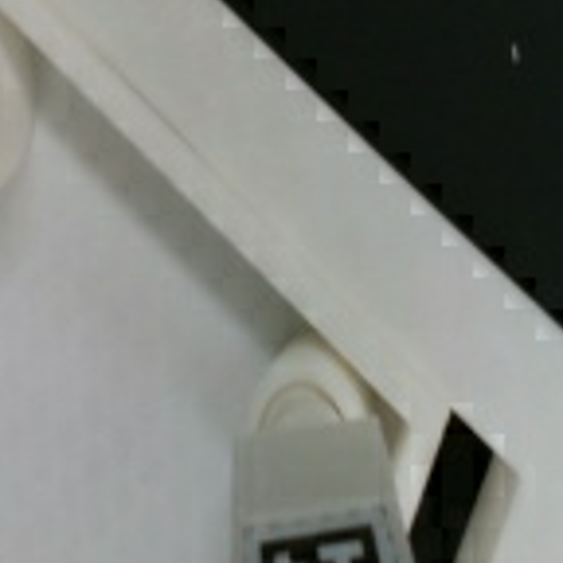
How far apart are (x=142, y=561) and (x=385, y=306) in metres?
0.09

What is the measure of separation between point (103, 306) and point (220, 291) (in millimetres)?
36

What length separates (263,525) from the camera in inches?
4.35

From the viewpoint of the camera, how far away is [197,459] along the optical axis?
180mm

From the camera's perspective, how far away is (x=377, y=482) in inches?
4.54

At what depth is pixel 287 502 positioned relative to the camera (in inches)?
4.49

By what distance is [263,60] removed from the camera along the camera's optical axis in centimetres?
14.2

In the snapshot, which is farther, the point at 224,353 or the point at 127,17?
the point at 224,353

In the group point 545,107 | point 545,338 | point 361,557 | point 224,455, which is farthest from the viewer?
point 224,455

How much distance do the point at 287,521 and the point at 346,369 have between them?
1.65 inches

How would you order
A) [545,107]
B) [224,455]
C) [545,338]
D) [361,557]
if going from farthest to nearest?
1. [224,455]
2. [545,107]
3. [545,338]
4. [361,557]

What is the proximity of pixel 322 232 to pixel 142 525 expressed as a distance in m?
0.08

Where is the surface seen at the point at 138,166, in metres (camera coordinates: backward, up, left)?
(-0.180, 0.019, 0.041)

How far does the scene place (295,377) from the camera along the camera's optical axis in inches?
5.88

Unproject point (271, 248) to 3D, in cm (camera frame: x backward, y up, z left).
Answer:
(-14.5, 0.4, 0.2)

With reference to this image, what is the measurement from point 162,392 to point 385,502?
0.09m

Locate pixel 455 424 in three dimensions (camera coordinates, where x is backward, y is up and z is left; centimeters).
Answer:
(-16.4, -2.2, -4.7)

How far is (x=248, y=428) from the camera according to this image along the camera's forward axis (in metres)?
0.15

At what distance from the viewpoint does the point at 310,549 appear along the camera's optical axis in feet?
0.34

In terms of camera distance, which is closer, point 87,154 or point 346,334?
point 346,334

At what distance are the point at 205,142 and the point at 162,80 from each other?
13 mm

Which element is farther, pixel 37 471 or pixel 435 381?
pixel 37 471

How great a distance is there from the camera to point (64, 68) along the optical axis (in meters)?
0.15
